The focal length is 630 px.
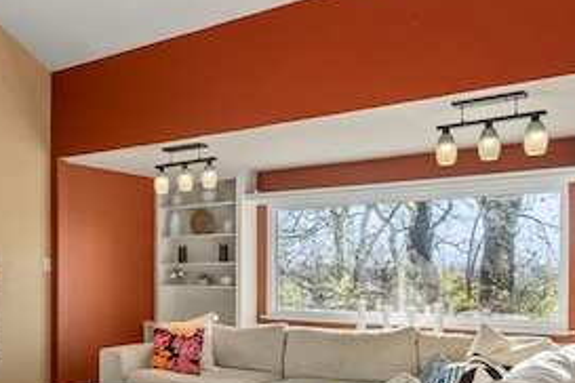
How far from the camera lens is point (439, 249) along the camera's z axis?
19.7 feet

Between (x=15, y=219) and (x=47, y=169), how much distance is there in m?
0.68

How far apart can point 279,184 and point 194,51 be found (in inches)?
72.9

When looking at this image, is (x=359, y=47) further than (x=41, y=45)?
No

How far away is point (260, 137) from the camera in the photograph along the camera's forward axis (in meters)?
5.31

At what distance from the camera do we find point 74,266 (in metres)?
6.08

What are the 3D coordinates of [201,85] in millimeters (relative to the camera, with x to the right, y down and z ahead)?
(-728, -848, 5262)

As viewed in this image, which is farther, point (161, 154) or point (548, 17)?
point (161, 154)

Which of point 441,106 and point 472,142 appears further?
point 472,142

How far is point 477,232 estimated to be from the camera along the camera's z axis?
5.87 meters

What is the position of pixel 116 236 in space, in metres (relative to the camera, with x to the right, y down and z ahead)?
(-1.86, 0.48, 6.67)

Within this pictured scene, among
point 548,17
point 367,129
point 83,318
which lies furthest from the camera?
point 83,318

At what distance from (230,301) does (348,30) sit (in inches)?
129

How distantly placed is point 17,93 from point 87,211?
133 cm

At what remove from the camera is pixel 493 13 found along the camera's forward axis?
4.23 m

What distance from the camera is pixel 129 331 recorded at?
22.2 ft

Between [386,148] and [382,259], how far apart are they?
1.08 meters

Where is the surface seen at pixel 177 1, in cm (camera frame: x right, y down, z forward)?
(-87, -144, 503)

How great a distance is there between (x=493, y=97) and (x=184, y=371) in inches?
116

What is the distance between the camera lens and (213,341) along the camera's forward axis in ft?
17.4

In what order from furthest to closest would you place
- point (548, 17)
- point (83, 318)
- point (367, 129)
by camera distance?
point (83, 318) → point (367, 129) → point (548, 17)

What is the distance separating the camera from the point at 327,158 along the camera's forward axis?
628cm

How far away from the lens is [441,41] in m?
4.36
